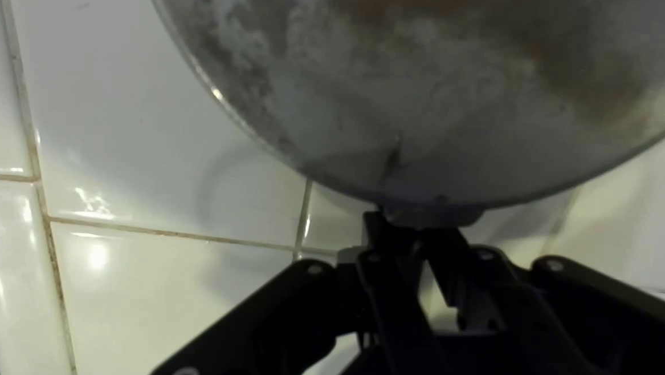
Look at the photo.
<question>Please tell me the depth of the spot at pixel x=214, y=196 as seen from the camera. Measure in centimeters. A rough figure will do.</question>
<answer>About 17 centimeters.</answer>
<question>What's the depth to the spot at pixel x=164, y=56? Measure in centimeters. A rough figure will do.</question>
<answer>About 14 centimeters.</answer>
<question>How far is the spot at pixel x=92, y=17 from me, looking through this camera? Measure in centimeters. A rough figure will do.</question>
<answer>About 13 centimeters.</answer>
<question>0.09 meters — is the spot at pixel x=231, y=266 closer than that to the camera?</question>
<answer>No.</answer>
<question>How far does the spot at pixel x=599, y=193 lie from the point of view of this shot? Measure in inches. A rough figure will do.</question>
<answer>About 7 inches.</answer>
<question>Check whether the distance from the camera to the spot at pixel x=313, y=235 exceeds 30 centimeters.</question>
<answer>No.</answer>
